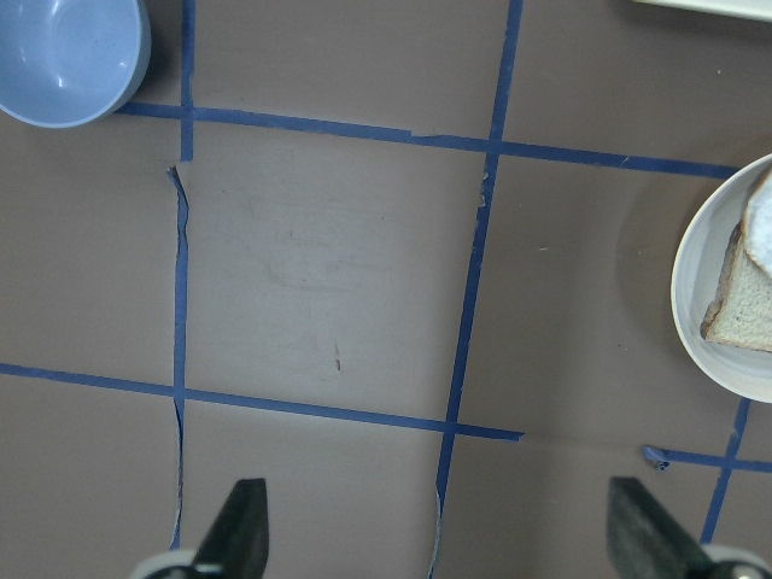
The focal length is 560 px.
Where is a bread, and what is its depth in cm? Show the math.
Location: (738, 319)
Opposite edges: (736, 227), (736, 345)
Apparent size = 345 - 227 = 118 px
True size ≈ 9.1 cm
Distance from the camera = focal length · true size / apparent size = 560 · 9.1 / 118 = 43.2 cm
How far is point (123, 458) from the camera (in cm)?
50.7
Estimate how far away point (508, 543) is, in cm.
50.7
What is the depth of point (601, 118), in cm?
41.8
